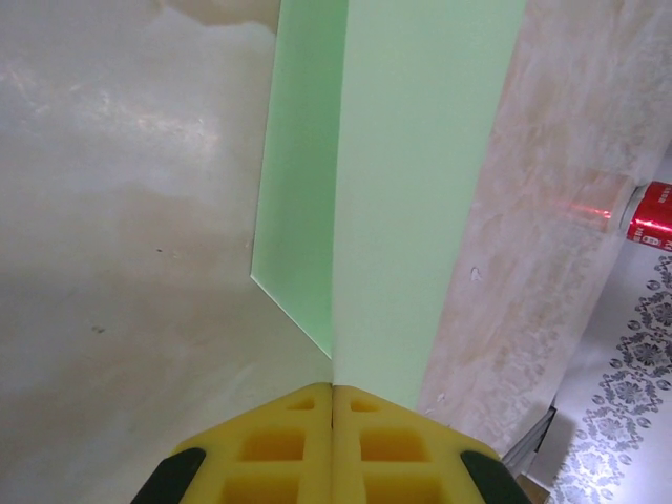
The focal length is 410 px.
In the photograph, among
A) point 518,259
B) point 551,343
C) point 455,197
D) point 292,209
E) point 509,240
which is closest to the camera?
point 292,209

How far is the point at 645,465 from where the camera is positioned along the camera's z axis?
552 millimetres

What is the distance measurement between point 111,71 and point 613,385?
0.70 meters

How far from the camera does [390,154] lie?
0.376 ft

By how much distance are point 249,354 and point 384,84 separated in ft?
0.25

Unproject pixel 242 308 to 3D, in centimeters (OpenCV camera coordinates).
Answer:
(-2.1, 1.2, 9.7)

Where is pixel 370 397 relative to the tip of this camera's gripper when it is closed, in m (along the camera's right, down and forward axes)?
(0.007, -0.006, -0.010)

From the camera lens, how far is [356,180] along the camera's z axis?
108 mm

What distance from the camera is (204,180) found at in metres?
0.08

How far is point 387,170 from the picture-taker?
11.6cm

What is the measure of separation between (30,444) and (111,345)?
0.070 feet

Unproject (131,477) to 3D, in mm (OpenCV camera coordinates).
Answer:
(-45, 50, 92)

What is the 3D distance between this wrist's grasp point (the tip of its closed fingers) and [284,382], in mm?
29

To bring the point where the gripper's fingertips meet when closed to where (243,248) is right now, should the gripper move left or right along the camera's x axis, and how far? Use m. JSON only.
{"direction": "left", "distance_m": 0.020}

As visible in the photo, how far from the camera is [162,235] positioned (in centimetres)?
7.7

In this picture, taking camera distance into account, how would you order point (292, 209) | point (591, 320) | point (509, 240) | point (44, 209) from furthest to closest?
point (591, 320) > point (509, 240) > point (292, 209) > point (44, 209)

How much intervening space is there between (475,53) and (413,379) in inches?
5.19

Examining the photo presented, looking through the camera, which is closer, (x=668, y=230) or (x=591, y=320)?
(x=668, y=230)

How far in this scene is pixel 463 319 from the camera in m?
0.20

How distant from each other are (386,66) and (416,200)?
4.5 cm

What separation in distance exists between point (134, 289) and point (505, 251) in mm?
186

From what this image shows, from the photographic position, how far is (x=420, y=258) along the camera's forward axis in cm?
14.8

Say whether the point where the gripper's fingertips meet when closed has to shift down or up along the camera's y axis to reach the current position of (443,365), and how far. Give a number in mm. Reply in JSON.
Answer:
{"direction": "down", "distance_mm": 21}

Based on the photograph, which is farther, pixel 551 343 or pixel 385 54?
pixel 551 343

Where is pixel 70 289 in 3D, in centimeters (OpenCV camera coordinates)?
(-4.3, 0.6, 6.9)

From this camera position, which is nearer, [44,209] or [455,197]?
[44,209]

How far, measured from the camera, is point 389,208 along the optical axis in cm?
12.3
